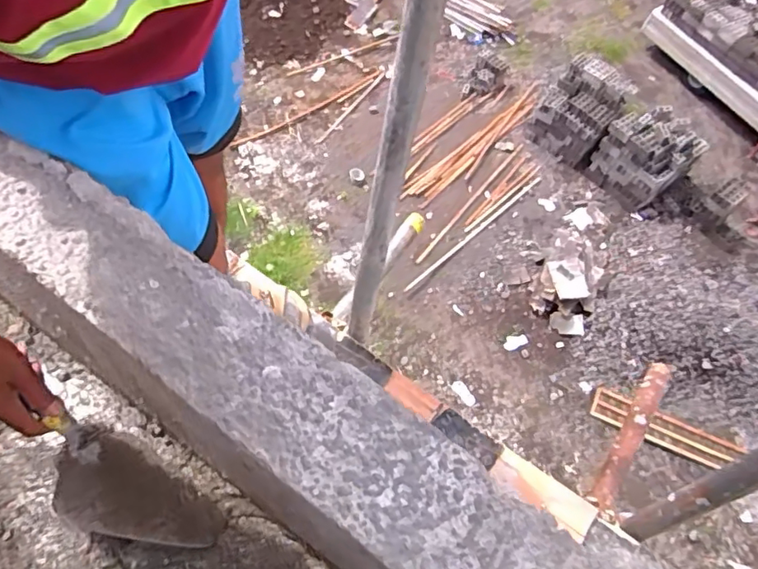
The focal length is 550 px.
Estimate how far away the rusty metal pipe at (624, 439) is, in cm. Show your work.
Opposite edges: (660, 363), (598, 509)
Physical size ≈ 33.9 cm
Apparent size = √((660 - 598)² + (509 - 363)²) = 159 px
Depth = focal length · physical size / apparent size = 550 · 33.9 / 159 = 117.3 cm
